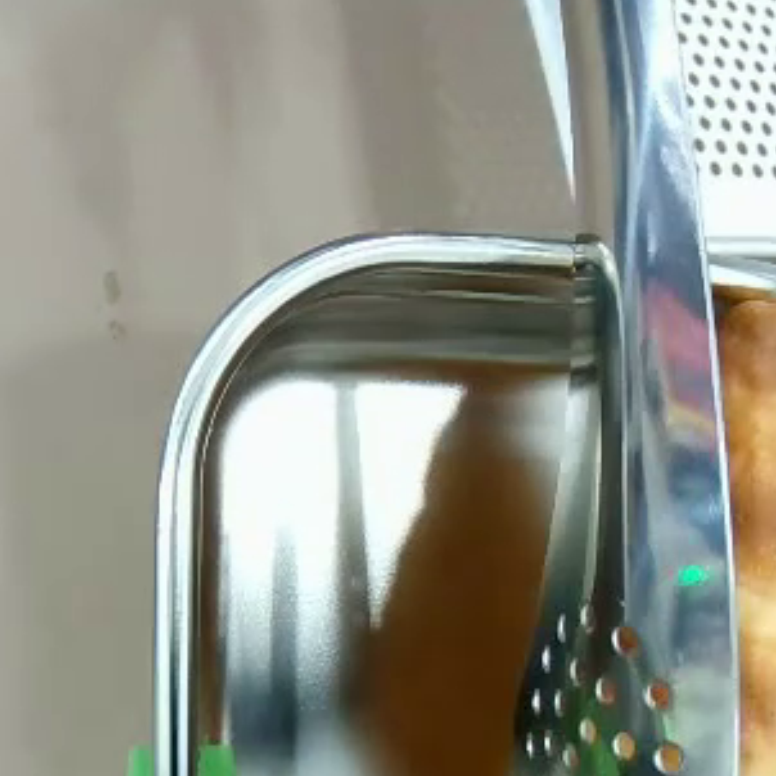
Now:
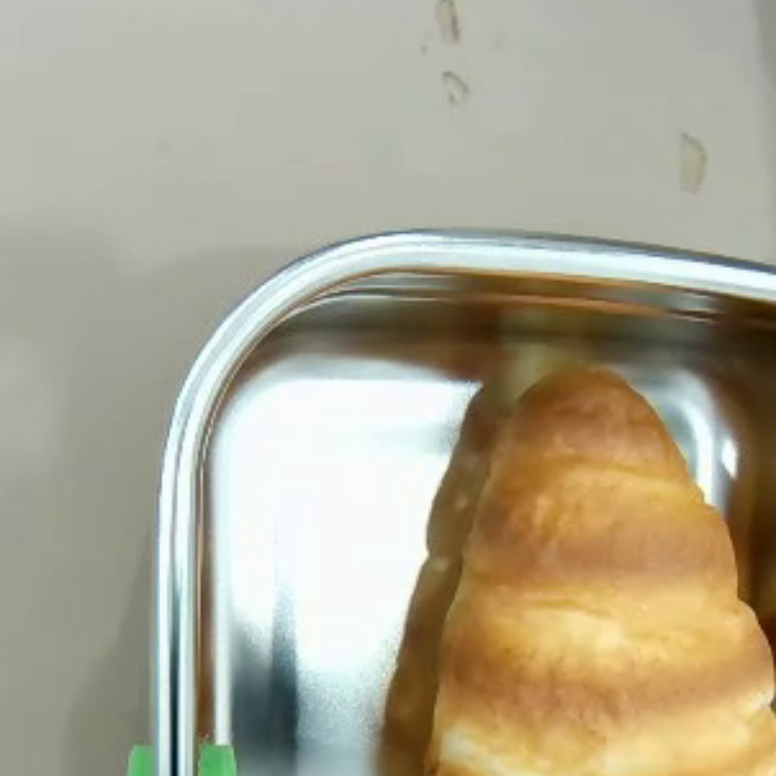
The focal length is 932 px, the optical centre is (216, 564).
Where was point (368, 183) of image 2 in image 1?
[45, 424]
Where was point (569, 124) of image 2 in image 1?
[167, 362]
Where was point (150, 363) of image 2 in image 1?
out of view
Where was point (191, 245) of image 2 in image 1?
out of view
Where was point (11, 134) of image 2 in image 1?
out of view
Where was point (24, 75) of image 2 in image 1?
out of view
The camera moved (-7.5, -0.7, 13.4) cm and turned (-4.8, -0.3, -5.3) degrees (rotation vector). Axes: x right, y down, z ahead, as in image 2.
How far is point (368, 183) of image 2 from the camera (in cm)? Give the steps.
In image 1: (45, 424)
Lens distortion: too large to triangulate
Estimated depth ≈ 15.5 cm
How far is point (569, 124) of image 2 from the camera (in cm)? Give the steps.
In image 1: (167, 362)
Lens distortion: too large to triangulate
Estimated depth ≈ 15.7 cm
